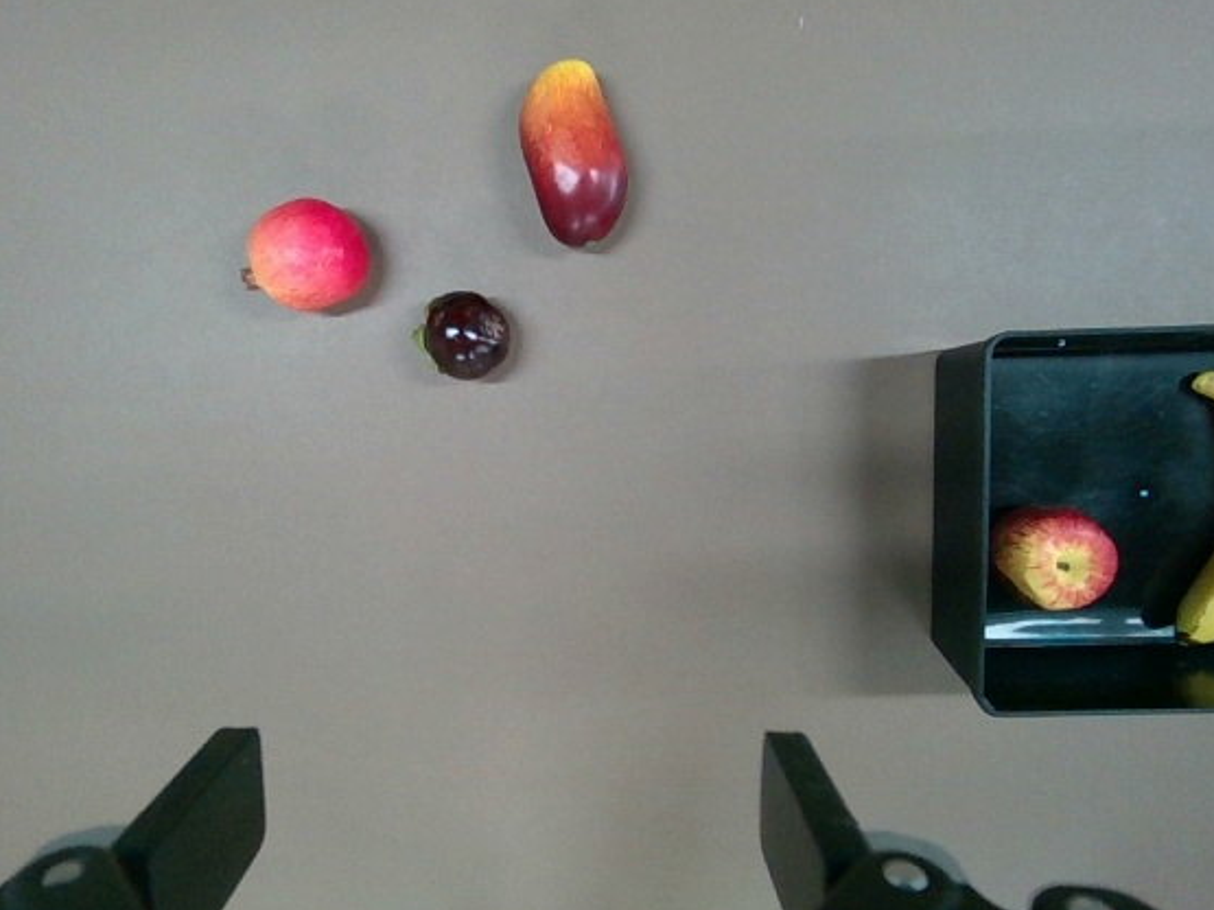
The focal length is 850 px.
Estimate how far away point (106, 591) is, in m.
0.657
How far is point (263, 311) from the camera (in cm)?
62.6
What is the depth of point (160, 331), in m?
0.630
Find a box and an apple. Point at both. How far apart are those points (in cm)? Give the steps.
Box: at (956, 537), depth ≈ 56.5 cm
Apple: at (1055, 556), depth ≈ 55.4 cm
Difference in the image plane ≈ 6.1 cm
Depth difference = 56.5 - 55.4 = 1.1 cm
Total distance = √(difference in the image plane² + depth difference²) = √(6.1² + 1.1²) = 6.2 cm
